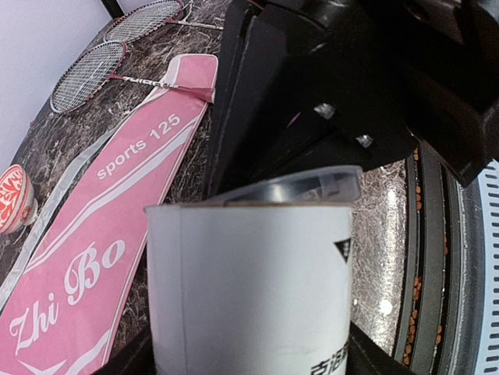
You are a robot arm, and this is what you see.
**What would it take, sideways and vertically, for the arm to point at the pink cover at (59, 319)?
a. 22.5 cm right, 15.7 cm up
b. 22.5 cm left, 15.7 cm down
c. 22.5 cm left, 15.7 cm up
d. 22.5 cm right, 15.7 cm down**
b

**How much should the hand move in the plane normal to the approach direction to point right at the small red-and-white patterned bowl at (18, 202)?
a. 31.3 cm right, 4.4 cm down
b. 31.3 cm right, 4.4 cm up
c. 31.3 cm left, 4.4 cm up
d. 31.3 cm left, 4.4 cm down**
d

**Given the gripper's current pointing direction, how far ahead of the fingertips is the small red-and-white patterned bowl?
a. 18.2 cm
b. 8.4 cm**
a

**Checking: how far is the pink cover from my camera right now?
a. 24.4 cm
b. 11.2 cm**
a

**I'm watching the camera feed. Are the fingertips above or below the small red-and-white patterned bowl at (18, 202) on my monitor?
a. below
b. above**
a

